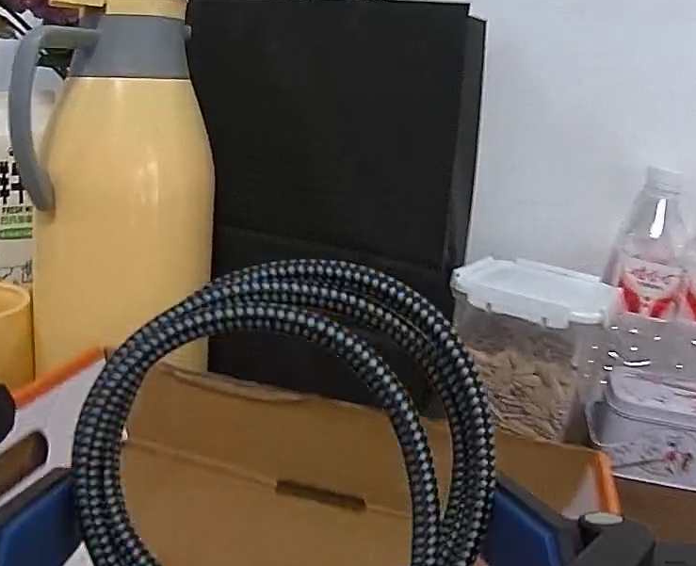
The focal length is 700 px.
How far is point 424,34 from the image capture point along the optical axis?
19.58 inches

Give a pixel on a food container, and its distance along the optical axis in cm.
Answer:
(522, 339), 50.9 cm

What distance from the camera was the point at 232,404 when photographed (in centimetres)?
43.7

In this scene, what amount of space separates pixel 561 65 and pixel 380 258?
0.241 meters

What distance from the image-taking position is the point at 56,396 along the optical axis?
0.396 metres

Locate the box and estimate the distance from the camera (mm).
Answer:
(332, 482), 434 mm

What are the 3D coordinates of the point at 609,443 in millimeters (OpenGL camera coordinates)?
(203, -120, -502)

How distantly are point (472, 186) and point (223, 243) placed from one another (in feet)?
0.715

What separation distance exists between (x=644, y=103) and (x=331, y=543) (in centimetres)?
44.6

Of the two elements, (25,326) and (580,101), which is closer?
(25,326)

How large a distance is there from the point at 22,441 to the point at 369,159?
32.6 centimetres

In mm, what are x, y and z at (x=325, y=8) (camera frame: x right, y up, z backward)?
(-15, 219, -529)

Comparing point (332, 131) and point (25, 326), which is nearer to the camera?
point (25, 326)

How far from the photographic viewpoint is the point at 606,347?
0.533 m

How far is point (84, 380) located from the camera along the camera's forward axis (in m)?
0.426

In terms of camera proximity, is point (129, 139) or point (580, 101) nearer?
point (129, 139)

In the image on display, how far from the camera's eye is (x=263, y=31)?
0.554m

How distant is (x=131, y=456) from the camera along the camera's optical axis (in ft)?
1.476

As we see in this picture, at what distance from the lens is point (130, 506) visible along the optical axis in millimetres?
400

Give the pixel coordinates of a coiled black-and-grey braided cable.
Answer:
[106,436]
